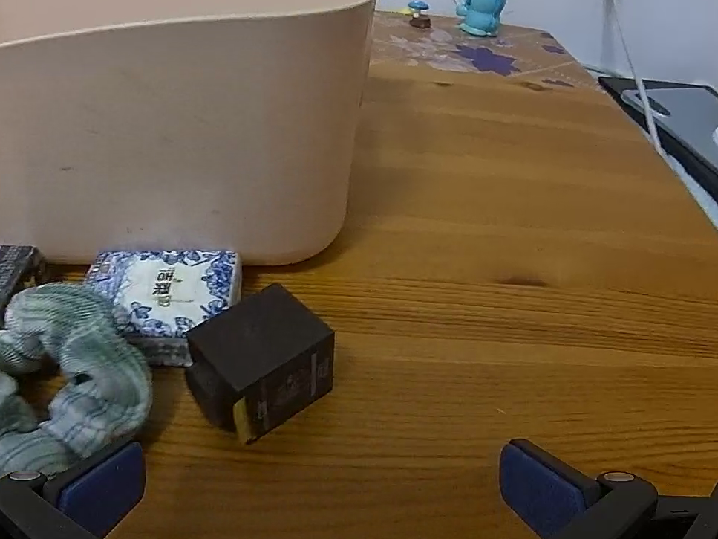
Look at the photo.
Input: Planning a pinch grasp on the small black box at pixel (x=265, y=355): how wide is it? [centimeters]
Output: Around 4.8 cm, I'd say.
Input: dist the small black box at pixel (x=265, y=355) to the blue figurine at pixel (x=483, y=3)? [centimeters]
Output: My estimate is 49.6 cm.
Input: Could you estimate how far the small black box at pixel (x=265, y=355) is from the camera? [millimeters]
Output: Somewhere near 172 mm.
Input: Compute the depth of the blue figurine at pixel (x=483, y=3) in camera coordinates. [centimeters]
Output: About 49.2 cm.
